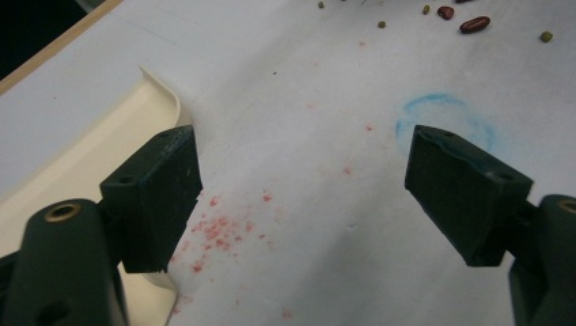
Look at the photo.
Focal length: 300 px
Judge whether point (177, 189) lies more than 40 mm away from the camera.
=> yes
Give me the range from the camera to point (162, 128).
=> 214 mm
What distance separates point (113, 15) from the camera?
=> 342 mm
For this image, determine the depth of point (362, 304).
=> 124 mm
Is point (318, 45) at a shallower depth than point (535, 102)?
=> no
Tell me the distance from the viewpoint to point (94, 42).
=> 320 mm
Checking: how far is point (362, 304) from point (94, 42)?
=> 366 mm
